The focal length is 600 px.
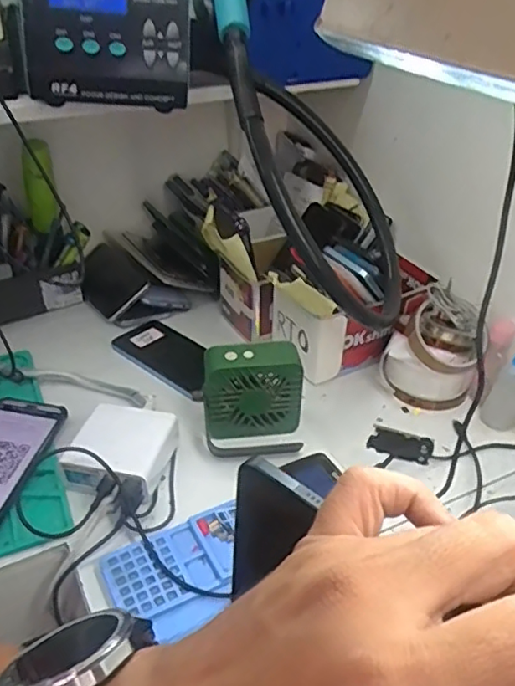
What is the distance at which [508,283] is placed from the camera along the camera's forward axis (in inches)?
24.60

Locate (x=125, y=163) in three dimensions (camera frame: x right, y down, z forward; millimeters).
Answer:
(-169, -228, 780)

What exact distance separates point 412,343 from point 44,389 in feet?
1.367

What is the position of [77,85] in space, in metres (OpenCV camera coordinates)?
(-0.165, -0.235, 0.566)

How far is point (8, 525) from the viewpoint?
512mm

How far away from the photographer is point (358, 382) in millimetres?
710

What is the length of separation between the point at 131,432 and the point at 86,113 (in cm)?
32.9

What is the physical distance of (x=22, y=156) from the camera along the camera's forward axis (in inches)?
27.33

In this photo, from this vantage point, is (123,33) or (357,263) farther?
(357,263)

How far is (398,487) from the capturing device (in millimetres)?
200

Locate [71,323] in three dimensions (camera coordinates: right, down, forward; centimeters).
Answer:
(-24.7, -2.5, 79.7)

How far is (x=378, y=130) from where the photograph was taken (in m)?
0.765

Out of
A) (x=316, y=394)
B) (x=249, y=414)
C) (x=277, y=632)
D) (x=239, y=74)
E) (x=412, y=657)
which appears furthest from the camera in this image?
(x=316, y=394)

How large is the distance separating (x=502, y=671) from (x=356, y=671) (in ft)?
0.109

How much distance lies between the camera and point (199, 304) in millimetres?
817

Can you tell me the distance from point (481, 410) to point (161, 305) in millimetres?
417

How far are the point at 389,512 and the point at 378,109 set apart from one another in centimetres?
66.3

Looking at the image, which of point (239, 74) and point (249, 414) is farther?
point (249, 414)

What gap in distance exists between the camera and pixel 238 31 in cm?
56.2

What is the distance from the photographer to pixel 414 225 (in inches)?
30.33

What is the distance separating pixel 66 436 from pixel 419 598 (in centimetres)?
49.6

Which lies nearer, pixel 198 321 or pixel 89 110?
pixel 89 110

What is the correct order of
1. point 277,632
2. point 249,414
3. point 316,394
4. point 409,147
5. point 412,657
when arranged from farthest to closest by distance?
1. point 409,147
2. point 316,394
3. point 249,414
4. point 277,632
5. point 412,657
